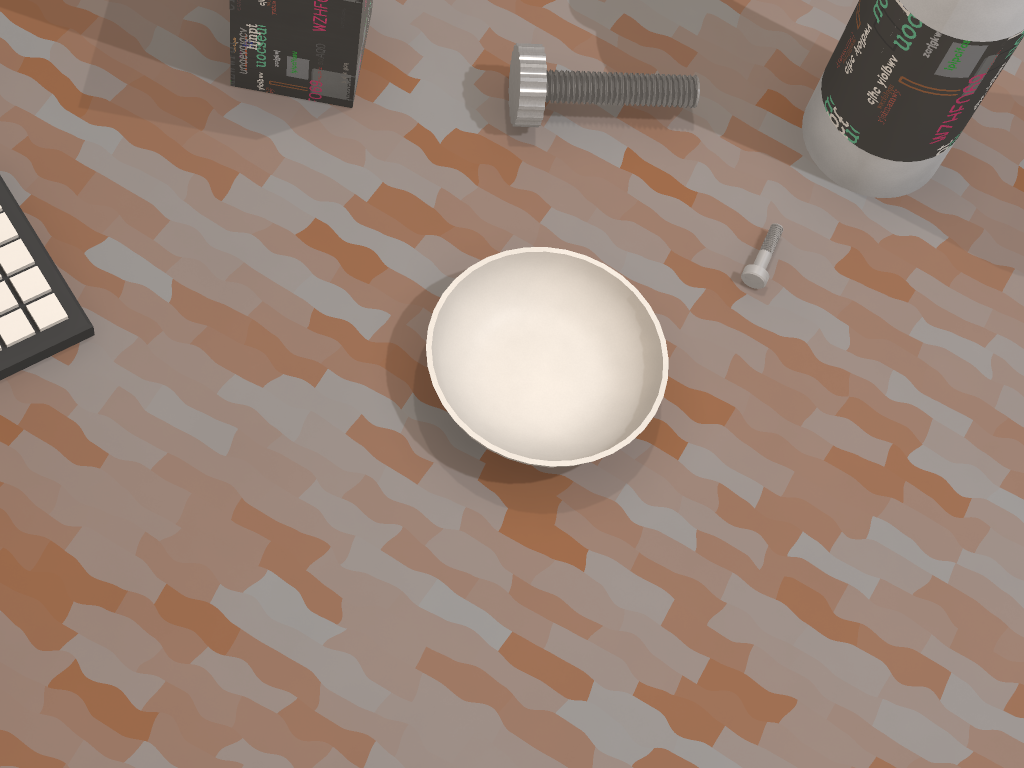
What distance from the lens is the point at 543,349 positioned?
0.977 m

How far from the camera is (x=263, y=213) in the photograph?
995 millimetres

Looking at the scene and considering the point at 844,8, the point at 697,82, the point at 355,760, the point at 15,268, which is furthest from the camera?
the point at 844,8

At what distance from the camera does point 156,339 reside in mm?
952

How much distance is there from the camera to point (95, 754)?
0.851m

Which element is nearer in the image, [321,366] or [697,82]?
[321,366]

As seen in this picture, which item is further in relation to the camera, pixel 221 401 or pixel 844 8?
pixel 844 8

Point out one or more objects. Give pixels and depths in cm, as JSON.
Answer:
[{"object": "bolt", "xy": [587, 87], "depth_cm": 102.5}]

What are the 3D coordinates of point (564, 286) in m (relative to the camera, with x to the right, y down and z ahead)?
(0.029, -0.054, 0.984)

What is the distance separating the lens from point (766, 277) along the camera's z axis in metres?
1.007

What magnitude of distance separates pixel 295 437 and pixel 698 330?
0.779 feet

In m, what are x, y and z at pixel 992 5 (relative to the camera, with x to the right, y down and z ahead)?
(0.244, -0.192, 0.892)

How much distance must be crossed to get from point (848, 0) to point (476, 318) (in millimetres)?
346

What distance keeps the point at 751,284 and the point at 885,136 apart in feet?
0.370

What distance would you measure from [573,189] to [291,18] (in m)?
0.191

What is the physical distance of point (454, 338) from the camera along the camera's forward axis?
962mm

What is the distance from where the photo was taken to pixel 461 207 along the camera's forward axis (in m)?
1.014

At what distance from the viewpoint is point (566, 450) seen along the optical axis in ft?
3.095
